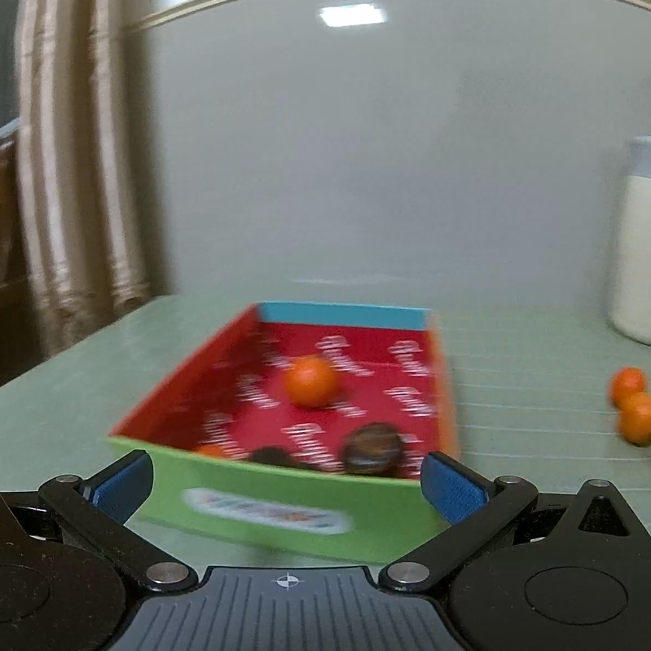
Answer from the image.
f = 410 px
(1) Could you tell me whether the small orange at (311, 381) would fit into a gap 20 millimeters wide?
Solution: No.
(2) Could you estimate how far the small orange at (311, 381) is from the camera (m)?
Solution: 0.301 meters.
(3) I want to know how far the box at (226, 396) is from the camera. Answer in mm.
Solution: 330 millimeters.
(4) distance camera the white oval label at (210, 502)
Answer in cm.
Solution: 18.5 centimeters.
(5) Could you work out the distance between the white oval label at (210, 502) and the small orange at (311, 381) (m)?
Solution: 0.138 meters.
